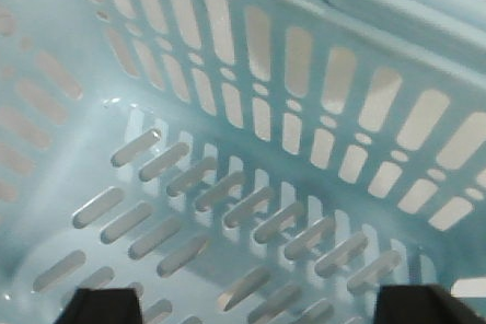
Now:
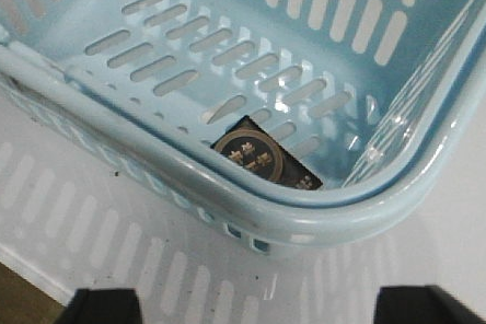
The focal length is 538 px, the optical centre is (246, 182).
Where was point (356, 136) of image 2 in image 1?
hidden
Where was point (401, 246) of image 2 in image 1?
out of view
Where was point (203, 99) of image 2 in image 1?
[217, 276]
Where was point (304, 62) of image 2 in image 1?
[338, 214]
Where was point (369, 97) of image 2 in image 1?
[424, 258]
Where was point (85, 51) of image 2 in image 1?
[73, 224]
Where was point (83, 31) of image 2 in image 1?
[68, 195]
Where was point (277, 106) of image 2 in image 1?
[308, 280]
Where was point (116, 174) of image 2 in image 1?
out of view
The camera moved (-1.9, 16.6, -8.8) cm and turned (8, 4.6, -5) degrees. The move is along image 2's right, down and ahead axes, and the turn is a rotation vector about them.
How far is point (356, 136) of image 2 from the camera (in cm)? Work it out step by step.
Match in image 1: hidden, so can't triangulate
Estimated depth ≈ 40.3 cm
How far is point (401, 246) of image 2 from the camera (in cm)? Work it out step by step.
Match in image 1: out of view, so can't triangulate
Estimated depth ≈ 37.9 cm
